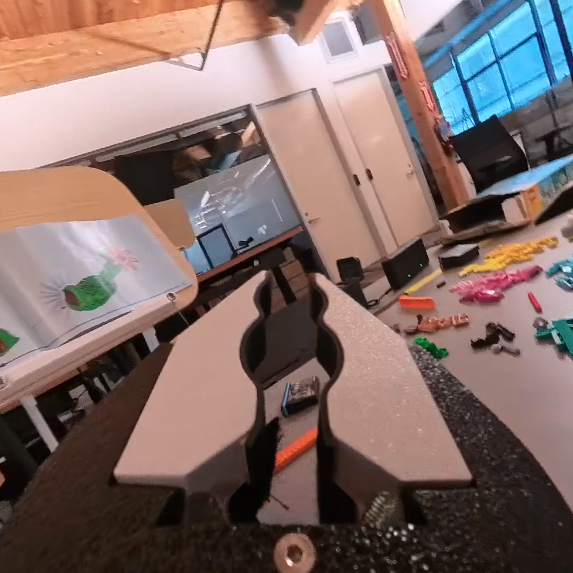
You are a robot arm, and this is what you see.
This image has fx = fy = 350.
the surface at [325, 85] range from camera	4.78 m
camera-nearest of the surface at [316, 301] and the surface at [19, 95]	the surface at [316, 301]
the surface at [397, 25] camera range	3.54 m
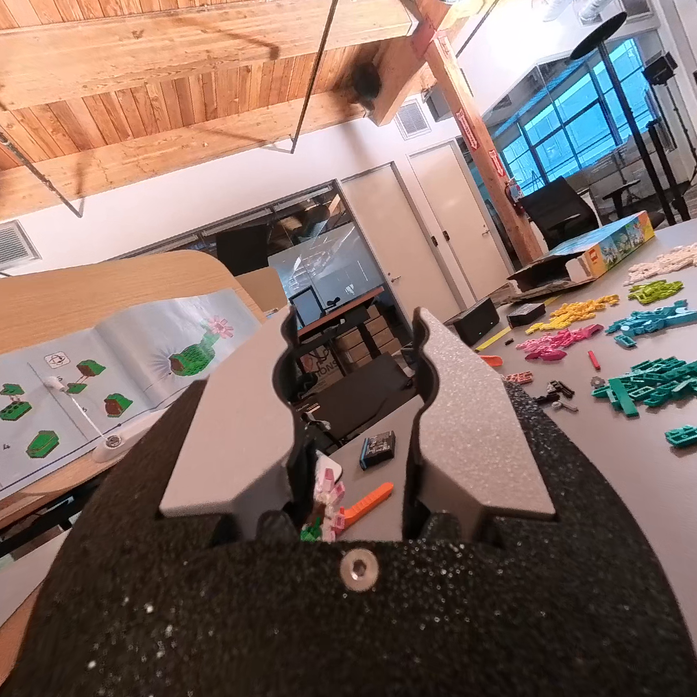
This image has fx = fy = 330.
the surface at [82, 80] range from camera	2.26 m
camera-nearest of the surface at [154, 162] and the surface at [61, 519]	the surface at [61, 519]
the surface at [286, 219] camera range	4.12 m
